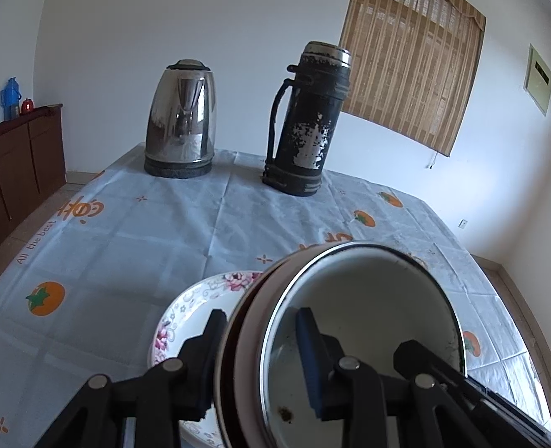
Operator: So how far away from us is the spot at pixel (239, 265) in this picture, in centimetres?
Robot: 33.0
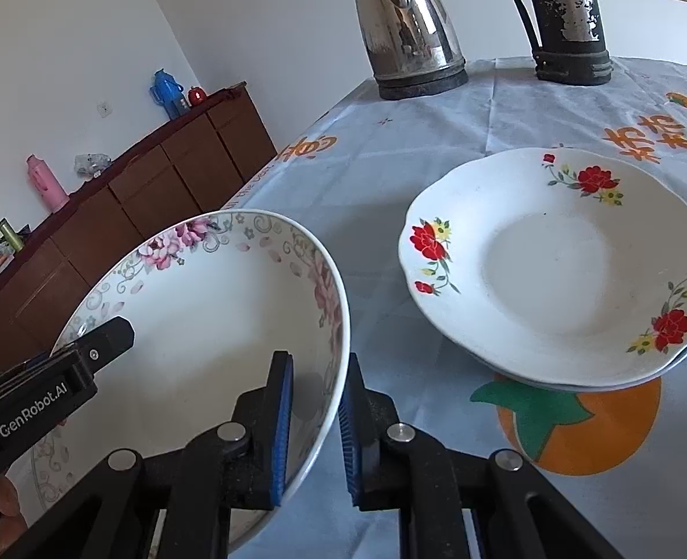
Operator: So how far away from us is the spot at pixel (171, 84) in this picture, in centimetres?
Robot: 197.2
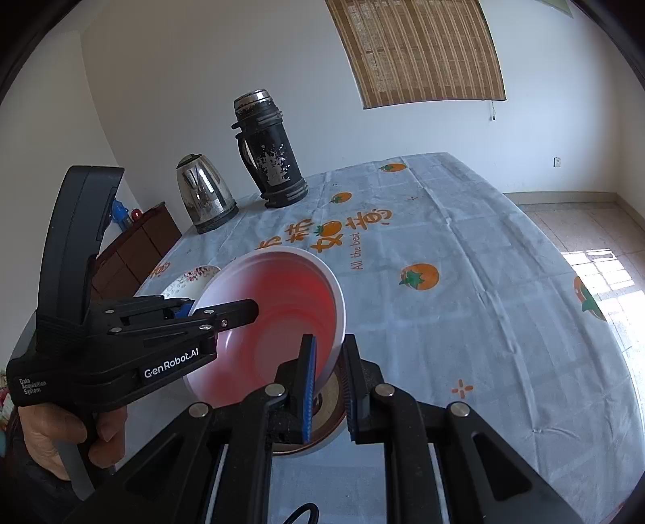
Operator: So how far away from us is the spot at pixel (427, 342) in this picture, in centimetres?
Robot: 24.5
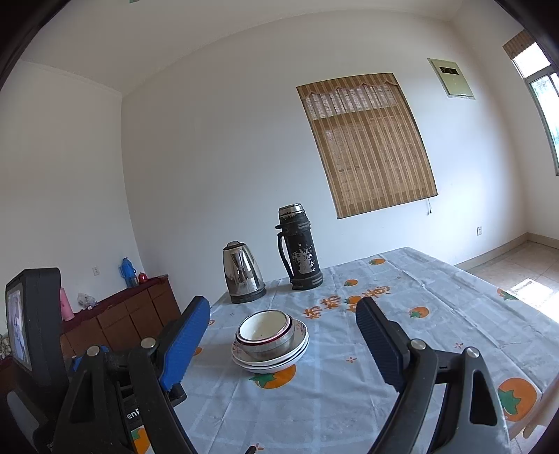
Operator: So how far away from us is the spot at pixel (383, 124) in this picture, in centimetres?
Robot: 186.3
